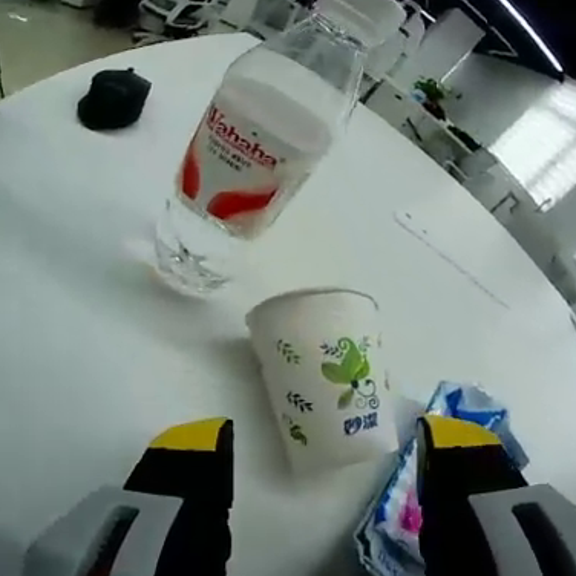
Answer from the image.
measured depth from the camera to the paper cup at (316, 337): 14.6 cm
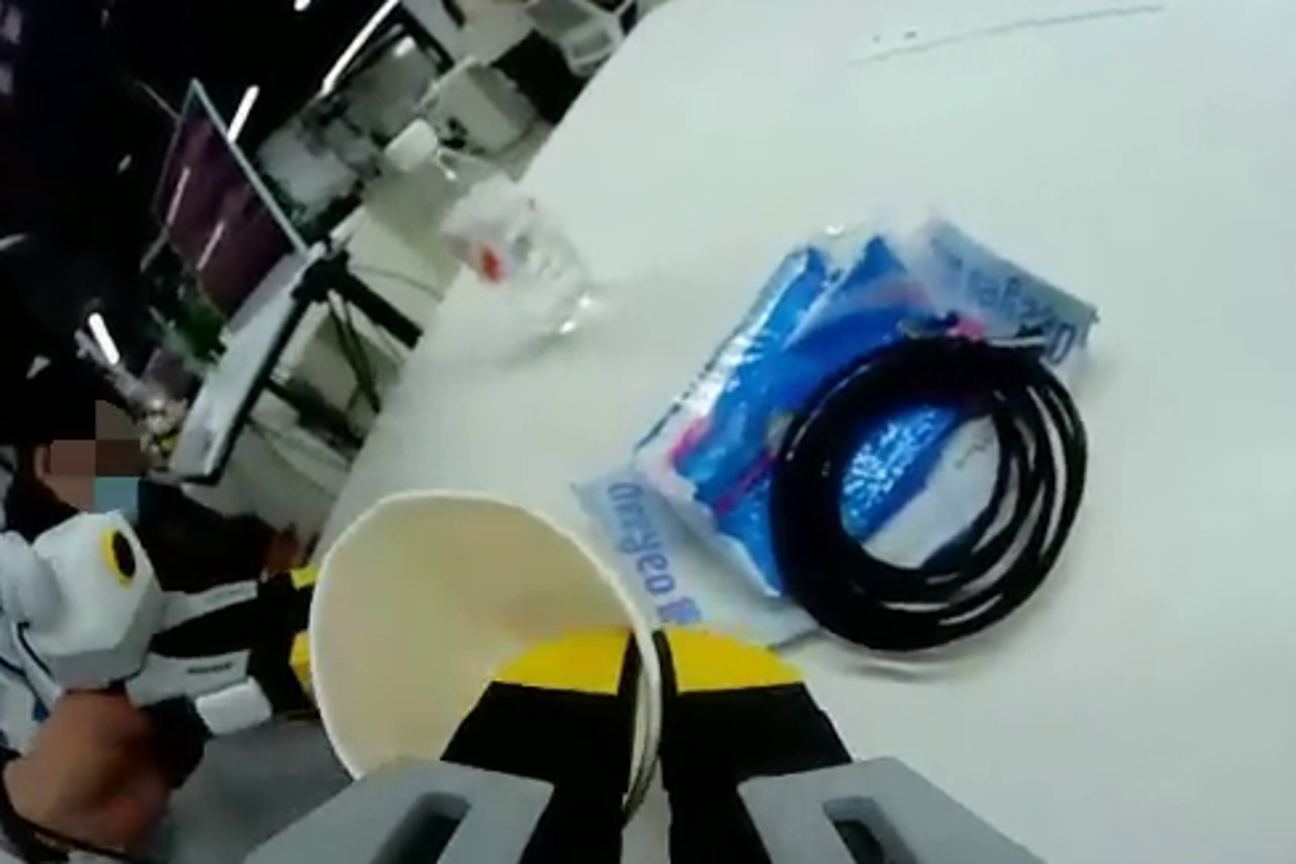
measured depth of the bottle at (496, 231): 33.7 cm
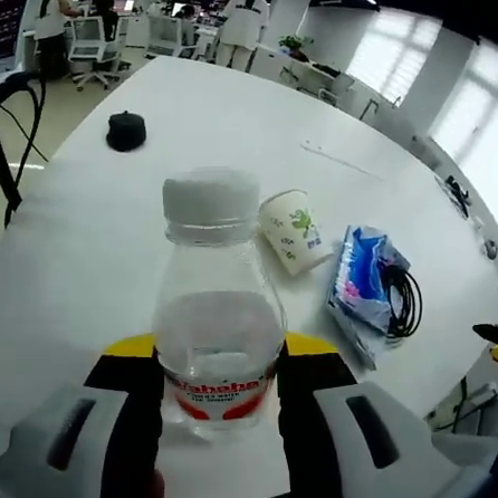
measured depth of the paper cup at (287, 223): 23.6 cm
